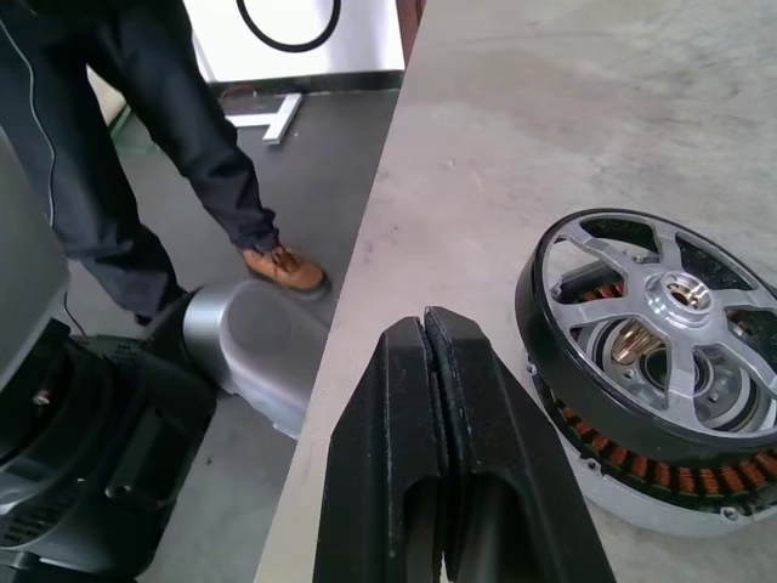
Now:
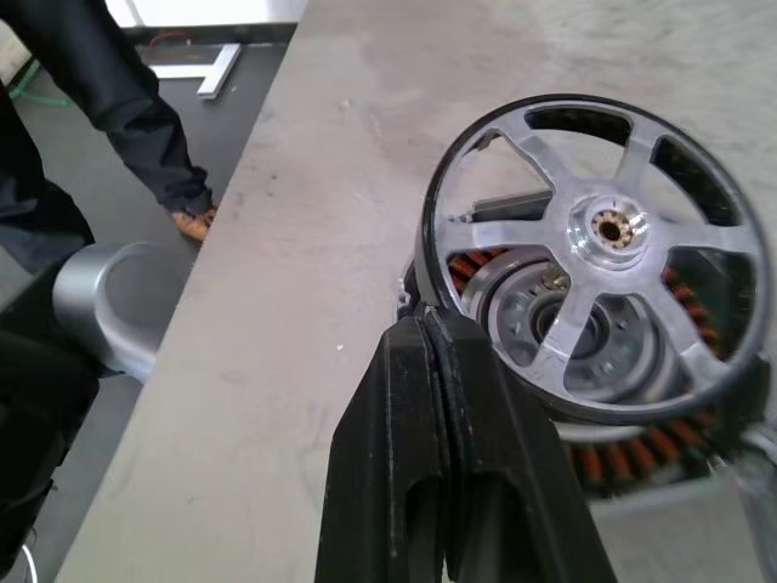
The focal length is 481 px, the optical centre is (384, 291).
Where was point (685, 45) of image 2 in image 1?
[758, 104]
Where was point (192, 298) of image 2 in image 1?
[337, 329]
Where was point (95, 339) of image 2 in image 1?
[217, 365]
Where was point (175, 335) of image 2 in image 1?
[327, 360]
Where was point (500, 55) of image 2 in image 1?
[585, 118]
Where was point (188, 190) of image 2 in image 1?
[259, 229]
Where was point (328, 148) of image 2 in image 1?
[440, 202]
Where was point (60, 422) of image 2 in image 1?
[192, 437]
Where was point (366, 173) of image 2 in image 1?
[475, 223]
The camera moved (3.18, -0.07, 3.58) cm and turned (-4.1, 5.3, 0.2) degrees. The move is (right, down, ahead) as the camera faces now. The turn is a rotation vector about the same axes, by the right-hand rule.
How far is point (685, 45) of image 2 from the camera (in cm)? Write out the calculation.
Match in image 1: (758, 104)
Lens distortion: small
Corrected for the turn = (758, 104) rotated by (4.1, -5.3, -0.2) degrees = (700, 76)
Disparity in y = 76 − 45 = 31 px
Pixels from centre = 76 − 291 = -215 px
Depth = (focal length × move down − pixels from centre × move ahead) / disparity = (481 × (-0.07) − (-215) × 3.58) / 31 = (-33.67 − (-769.7)) / 31 = 736.03 / 31 = 23.7 cm
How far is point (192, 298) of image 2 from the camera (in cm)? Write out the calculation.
Match in image 1: (337, 329)
Lens distortion: small
Corrected for the turn = (337, 329) rotated by (4.1, -5.3, -0.2) degrees = (292, 295)
Disparity in x = 292 − 192 = 100 px
Pixels from centre = 292 − 384 = -92 px
Depth = (focal length × move right − pixels from centre × move ahead) / disparity = (481 × 3.18 − (-92) × 3.58) / 100 = (1529.58 − (-329.36)) / 100 = 1858.94 / 100 = 18.6 cm
